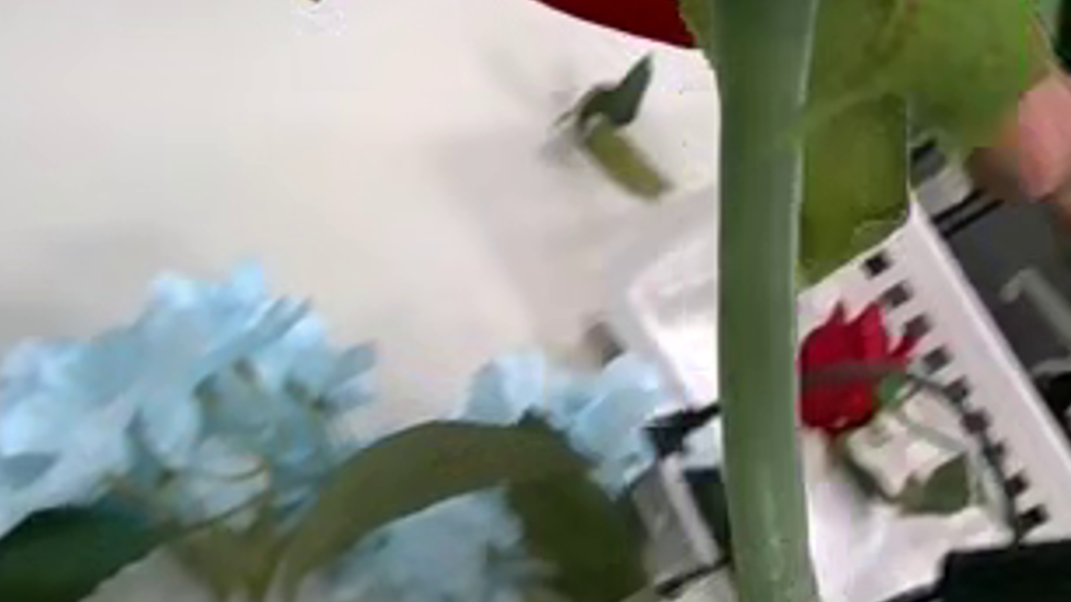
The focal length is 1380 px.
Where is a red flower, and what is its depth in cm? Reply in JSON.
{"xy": [841, 341], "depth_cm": 86.2}
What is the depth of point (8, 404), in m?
0.366
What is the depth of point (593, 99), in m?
0.825
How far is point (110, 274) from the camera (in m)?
0.498
